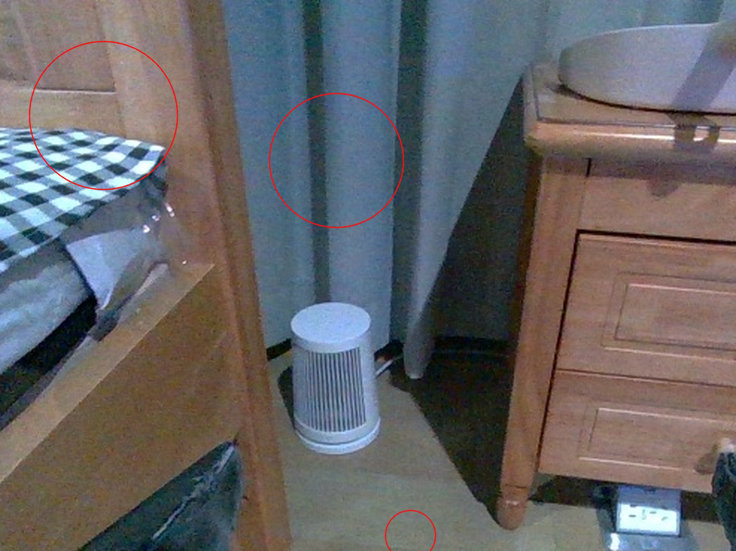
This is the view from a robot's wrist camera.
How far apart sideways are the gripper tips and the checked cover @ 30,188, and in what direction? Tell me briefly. 22.4 cm to the left.
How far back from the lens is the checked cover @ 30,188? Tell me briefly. 32.3 cm or so.
